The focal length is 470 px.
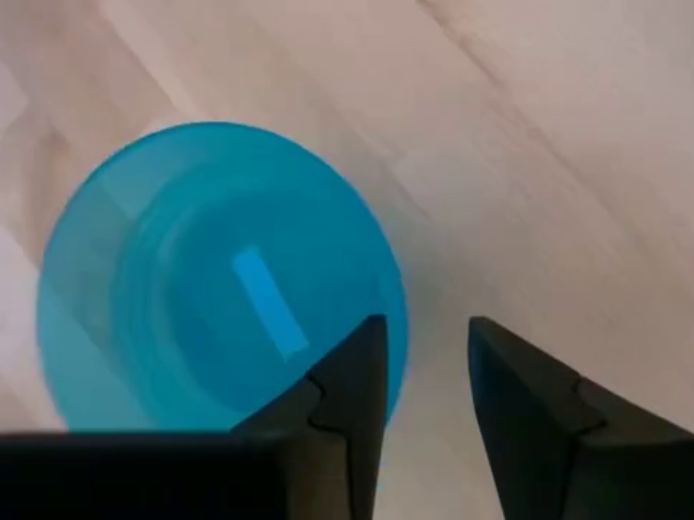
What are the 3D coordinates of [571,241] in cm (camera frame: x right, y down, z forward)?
(7.9, -0.6, 15.8)

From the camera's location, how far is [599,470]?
5.1cm

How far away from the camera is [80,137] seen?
212mm

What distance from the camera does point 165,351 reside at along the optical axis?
0.670ft

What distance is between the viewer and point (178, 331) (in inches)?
7.97

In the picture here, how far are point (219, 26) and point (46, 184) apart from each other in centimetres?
10.4

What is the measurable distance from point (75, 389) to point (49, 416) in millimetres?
21

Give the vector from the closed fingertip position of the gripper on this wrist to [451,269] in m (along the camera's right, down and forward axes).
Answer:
(0.018, -0.015, 0.062)

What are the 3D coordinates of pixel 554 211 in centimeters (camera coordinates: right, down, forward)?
(7.3, -1.7, 15.9)

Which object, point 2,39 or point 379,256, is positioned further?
point 2,39

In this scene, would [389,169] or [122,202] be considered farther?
[122,202]

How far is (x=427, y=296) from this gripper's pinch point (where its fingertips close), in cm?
6.6

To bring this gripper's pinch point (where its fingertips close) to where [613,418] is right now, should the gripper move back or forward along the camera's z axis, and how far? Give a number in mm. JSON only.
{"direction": "back", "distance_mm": 49}

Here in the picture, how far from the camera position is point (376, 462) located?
0.086 m

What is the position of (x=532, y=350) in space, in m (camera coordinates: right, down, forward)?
(0.034, 0.017, 0.083)

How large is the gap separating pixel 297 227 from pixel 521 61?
103 mm

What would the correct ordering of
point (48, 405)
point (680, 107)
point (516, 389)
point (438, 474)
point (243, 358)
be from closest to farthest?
point (516, 389) → point (680, 107) → point (438, 474) → point (243, 358) → point (48, 405)

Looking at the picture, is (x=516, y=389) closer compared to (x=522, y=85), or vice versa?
(x=516, y=389)

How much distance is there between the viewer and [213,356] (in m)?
0.198

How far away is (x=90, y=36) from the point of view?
0.687 feet

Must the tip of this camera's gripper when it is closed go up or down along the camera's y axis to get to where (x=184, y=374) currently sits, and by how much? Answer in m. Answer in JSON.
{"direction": "down", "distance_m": 0.029}

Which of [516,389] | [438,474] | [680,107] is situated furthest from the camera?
[438,474]

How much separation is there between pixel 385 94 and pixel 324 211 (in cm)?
5.0

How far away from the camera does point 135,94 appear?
0.671ft

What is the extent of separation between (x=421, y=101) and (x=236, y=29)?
0.081 metres

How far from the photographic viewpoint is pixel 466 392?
0.170 meters

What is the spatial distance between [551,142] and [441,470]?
0.127 meters
